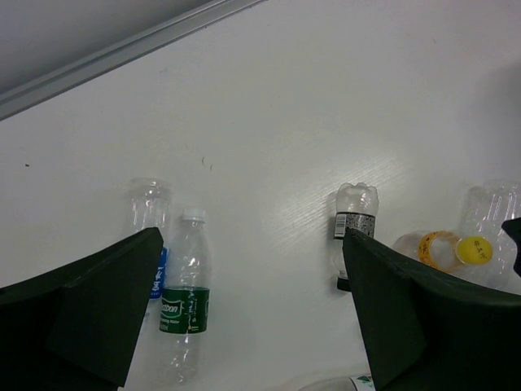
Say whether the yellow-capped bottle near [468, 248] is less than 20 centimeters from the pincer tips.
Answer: No.
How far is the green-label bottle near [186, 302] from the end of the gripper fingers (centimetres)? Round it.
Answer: 31 centimeters.
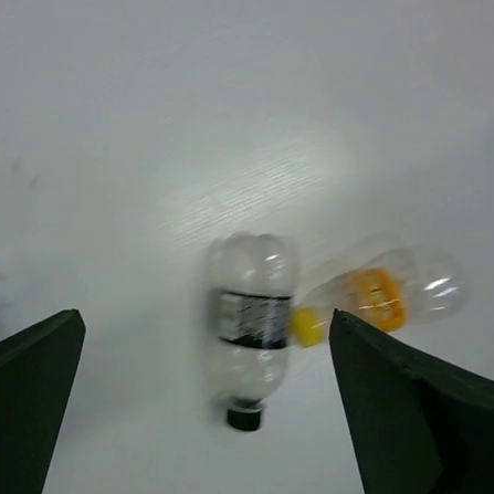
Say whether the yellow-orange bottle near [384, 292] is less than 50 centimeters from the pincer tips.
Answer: Yes.
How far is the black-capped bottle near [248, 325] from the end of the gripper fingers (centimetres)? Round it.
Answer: 18 centimeters.
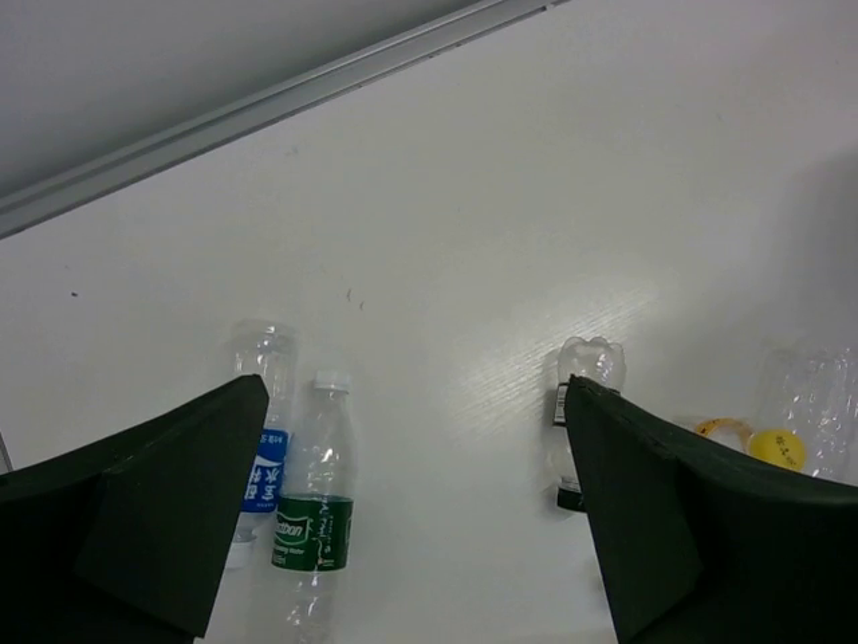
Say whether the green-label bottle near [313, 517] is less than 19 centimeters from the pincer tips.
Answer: No.
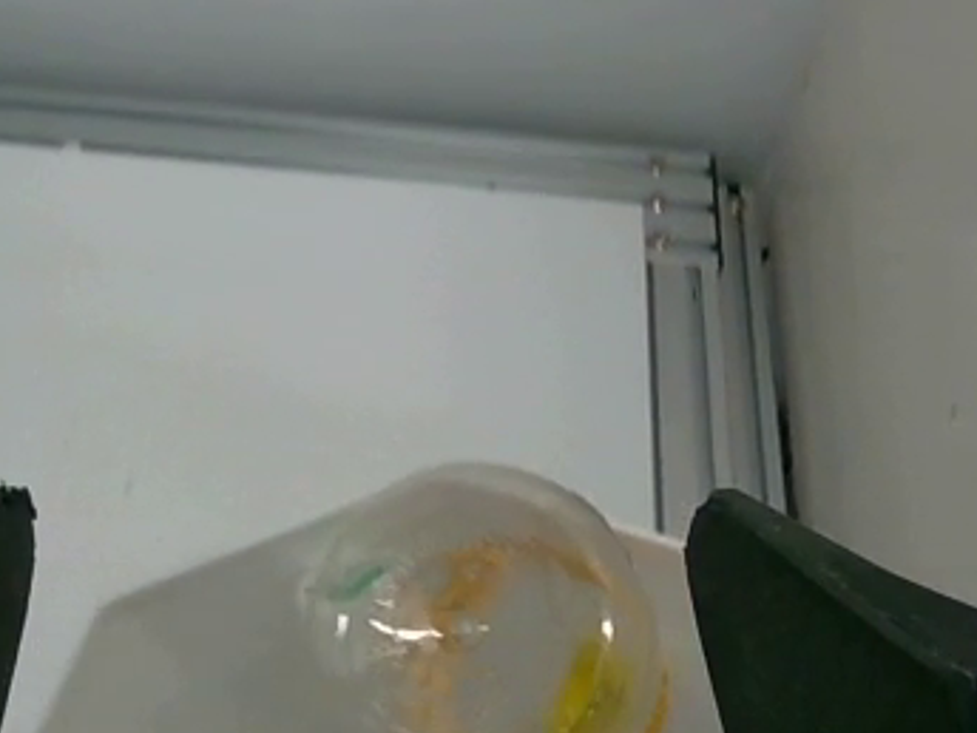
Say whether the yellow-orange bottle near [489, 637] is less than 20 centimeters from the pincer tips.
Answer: Yes.
